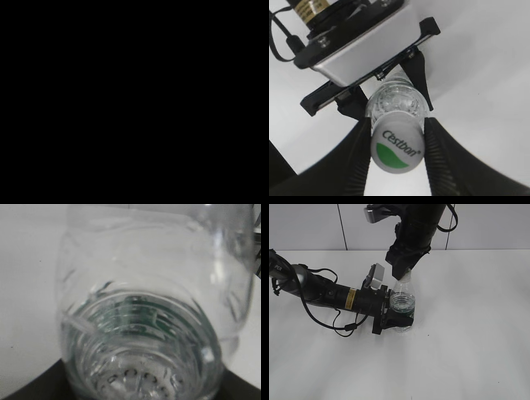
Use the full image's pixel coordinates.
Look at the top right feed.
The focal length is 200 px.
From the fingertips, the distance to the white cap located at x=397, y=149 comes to 17 mm.
